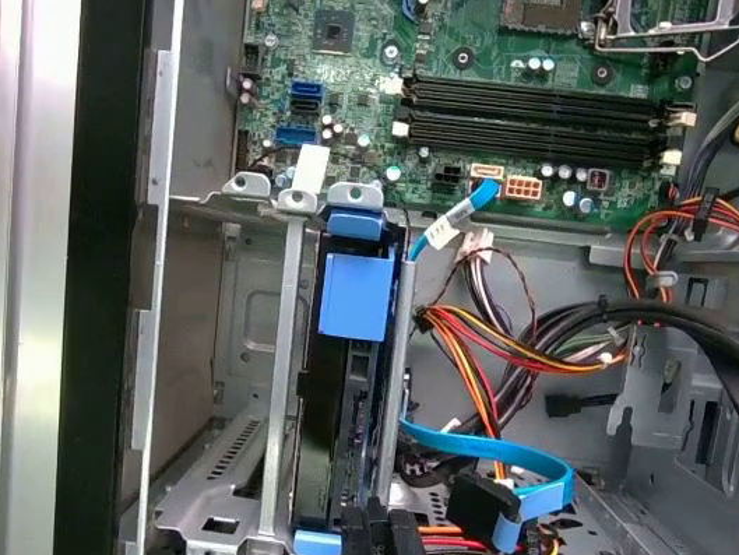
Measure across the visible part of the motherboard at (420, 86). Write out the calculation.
Physical size ≈ 24.1 cm
Endpoints: (240, 71), (692, 111)
Size in the image = √((692 - 240)² + (111 - 71)²) = 454 px
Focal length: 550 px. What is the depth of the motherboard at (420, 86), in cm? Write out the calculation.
Depth = focal length × physical size / size in the image = 550 × 24.1 / 454 = 29.2 cm
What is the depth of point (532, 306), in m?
0.321
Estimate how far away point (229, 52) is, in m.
0.290
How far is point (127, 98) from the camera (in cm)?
15.8
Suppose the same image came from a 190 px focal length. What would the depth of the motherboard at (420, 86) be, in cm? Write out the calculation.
Depth = focal length × physical size / size in the image = 190 × 24.1 / 454 = 10.1 cm
